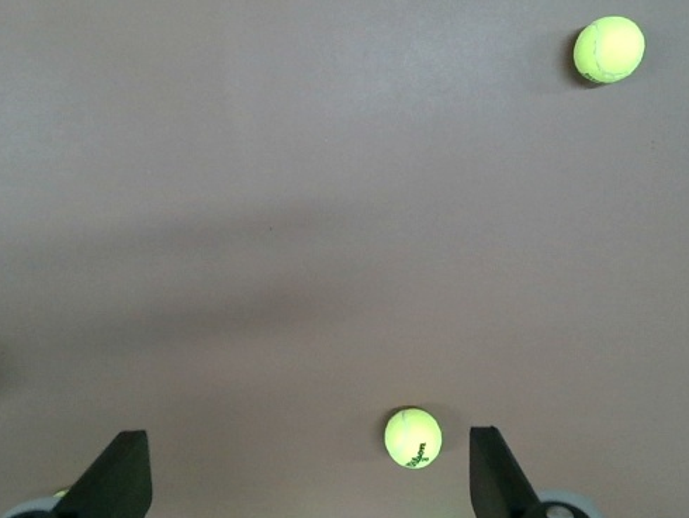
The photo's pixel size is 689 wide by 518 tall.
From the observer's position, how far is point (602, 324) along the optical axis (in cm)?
66.5

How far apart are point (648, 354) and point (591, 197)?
0.705ft

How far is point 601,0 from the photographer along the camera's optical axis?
574mm

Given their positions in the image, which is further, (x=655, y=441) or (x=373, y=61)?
(x=655, y=441)

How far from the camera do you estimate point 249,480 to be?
0.722 meters

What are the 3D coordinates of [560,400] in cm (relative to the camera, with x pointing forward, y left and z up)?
(69.0, -27.2, -17.8)

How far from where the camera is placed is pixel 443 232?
0.639m

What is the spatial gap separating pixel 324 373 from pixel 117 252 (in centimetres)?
29.0

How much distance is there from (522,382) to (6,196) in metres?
0.662

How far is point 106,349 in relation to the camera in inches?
26.73

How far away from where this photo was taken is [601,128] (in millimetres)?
607

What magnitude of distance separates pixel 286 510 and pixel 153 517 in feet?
0.583

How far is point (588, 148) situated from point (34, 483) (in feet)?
2.679

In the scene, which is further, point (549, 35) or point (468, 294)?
point (468, 294)

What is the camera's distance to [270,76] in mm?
596

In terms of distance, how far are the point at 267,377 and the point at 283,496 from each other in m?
0.170

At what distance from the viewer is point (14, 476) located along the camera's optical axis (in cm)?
72.5

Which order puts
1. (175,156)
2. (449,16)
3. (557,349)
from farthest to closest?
(557,349)
(175,156)
(449,16)

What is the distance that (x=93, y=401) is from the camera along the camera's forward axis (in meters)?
0.697

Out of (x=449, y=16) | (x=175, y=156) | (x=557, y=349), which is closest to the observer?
(x=449, y=16)

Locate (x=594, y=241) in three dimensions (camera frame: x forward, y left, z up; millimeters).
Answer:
(639, -295, 21)

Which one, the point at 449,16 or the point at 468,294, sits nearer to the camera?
the point at 449,16

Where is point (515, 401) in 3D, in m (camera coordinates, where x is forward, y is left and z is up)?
(0.691, -0.215, -0.180)
